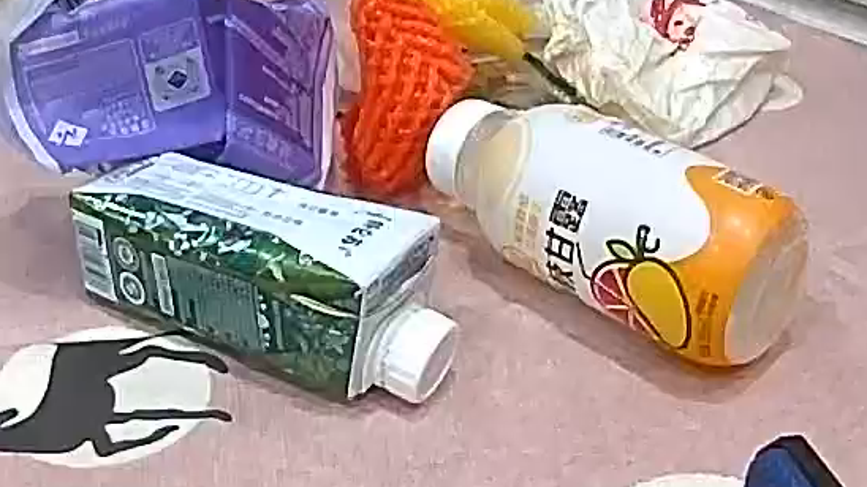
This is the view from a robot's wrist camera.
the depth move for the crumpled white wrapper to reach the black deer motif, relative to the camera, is closer
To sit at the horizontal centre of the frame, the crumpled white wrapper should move left.
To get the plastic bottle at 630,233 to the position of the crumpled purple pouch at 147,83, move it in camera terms 15.5 cm left, 5.0 cm up and 5.5 cm forward.
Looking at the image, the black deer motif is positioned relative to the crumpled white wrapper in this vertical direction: down.
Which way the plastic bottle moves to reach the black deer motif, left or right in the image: left.
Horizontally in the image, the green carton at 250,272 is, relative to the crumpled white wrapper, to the left.
